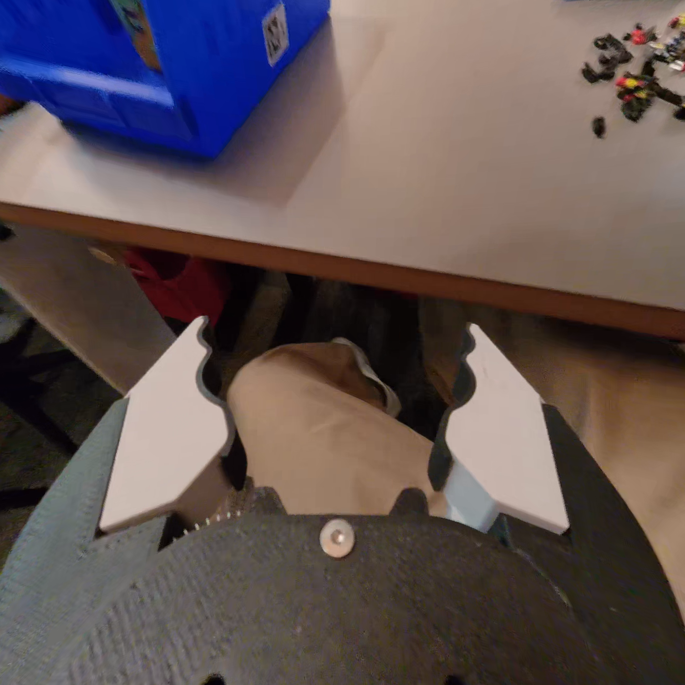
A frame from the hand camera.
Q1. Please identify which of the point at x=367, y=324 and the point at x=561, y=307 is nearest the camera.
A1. It's the point at x=561, y=307.

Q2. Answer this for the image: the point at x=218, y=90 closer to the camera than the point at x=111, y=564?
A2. no

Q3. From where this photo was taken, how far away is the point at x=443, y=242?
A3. Its depth is about 20.5 centimetres.

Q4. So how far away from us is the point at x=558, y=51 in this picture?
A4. Somewhere near 28.5 centimetres.

